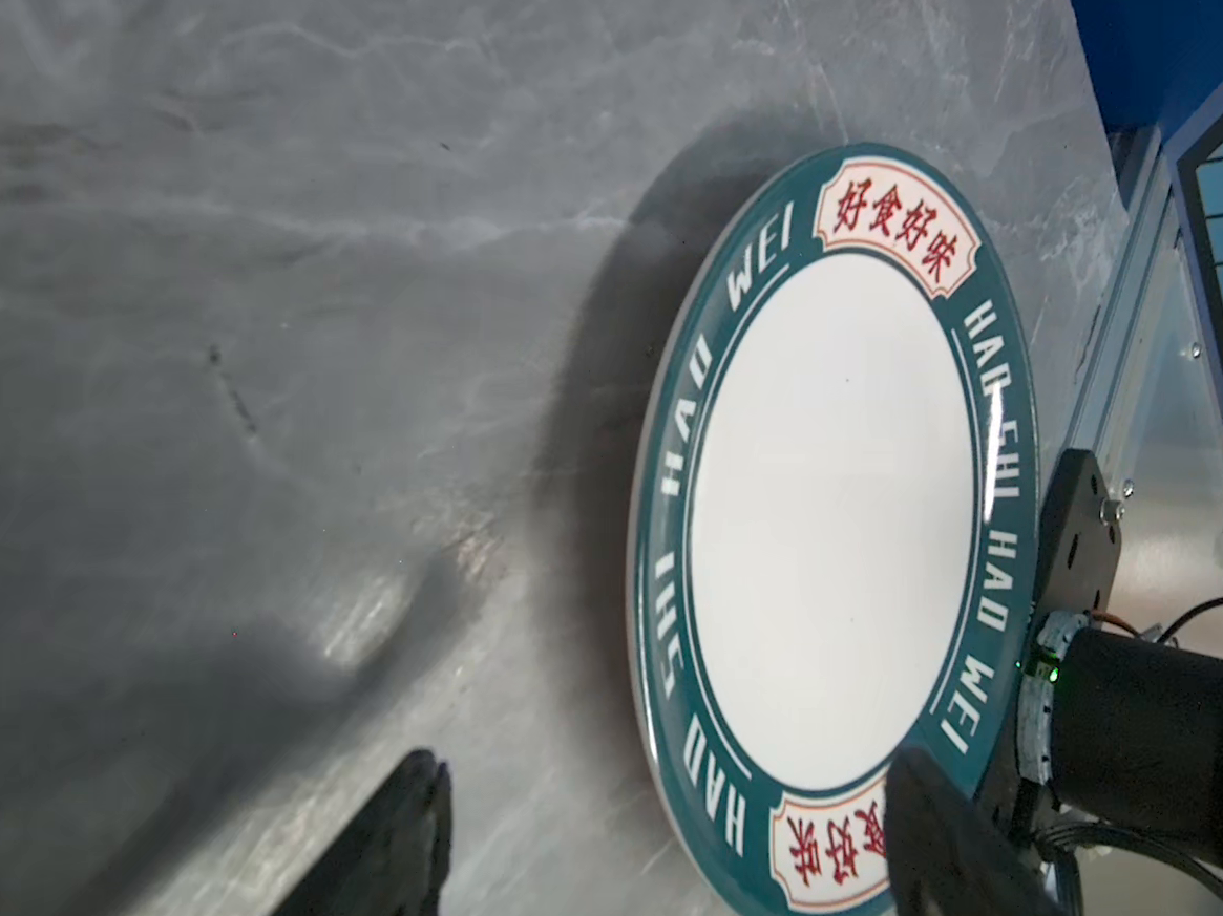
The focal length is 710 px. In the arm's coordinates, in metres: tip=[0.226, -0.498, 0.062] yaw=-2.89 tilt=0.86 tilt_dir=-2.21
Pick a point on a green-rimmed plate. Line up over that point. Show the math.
Green-rimmed plate: pixel (836, 459)
Going straight down, the gripper lands at: (496, 698)
Offset right in the picture ≈ 0.099 m
Offset up in the picture ≈ 0.035 m
Picture right, in the arm's axes = (cos(yaw), sin(yaw)) = (cos(-2.89), sin(-2.89)) = (-0.969, -0.249)
Picture up, in the arm's axes = (-sin(yaw), cos(yaw)) = (0.249, -0.969)
Move = offset right · picture right + offset up · picture up = 0.099 · (-0.969, -0.249) + 0.035 · (0.249, -0.969) = (-0.087, -0.059) m
Goal = tip + move = (0.226, -0.498) + (-0.087, -0.059) = (0.139, -0.557) m
Distance to move = √((-0.087)² + (-0.059)²) = 0.105 m
Lined up before moving (within 0.02 m)? 0.105 ≥ 0.02, so no
